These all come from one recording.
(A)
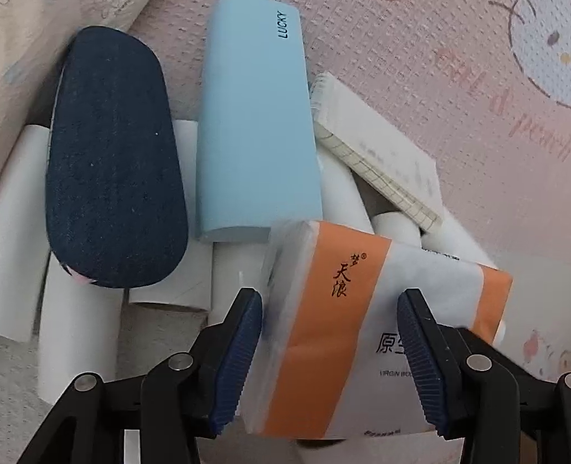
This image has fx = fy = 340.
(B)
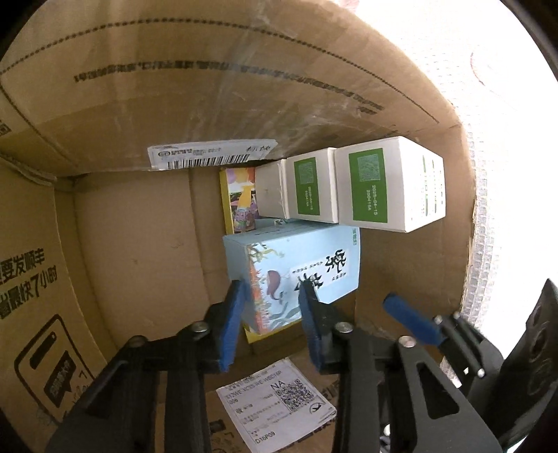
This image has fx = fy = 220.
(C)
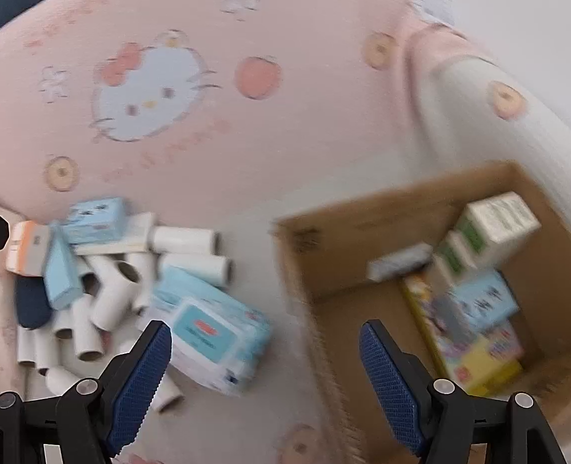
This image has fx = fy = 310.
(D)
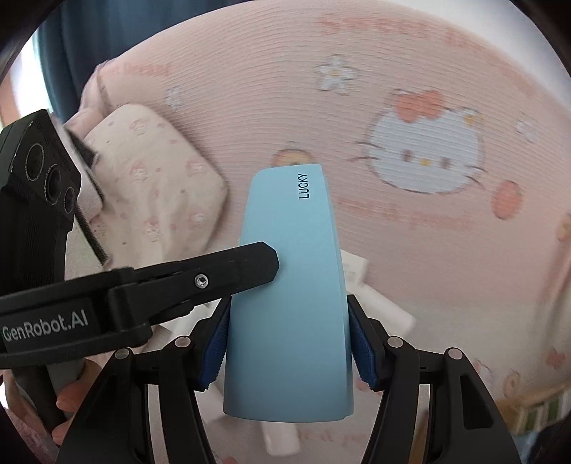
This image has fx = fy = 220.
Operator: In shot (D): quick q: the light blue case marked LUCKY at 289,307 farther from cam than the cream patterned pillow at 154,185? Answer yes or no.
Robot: No
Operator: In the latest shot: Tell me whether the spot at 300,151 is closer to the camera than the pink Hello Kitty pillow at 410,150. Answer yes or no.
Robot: No
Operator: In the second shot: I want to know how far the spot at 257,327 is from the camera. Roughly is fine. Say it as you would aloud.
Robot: Twelve centimetres
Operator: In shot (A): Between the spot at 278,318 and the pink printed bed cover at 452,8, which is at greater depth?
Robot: The pink printed bed cover at 452,8
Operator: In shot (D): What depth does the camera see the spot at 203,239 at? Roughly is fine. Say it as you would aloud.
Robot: Forty centimetres
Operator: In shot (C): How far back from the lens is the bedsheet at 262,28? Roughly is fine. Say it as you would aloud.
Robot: Thirty-six centimetres
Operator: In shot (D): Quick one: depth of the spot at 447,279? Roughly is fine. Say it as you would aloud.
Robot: Twenty-seven centimetres
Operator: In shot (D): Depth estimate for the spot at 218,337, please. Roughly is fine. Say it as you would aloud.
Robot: Nine centimetres
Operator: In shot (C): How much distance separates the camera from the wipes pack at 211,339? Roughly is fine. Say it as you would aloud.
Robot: Thirty-four centimetres
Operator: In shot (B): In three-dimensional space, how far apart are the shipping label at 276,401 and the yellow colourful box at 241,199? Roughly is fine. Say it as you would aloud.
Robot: Eighteen centimetres
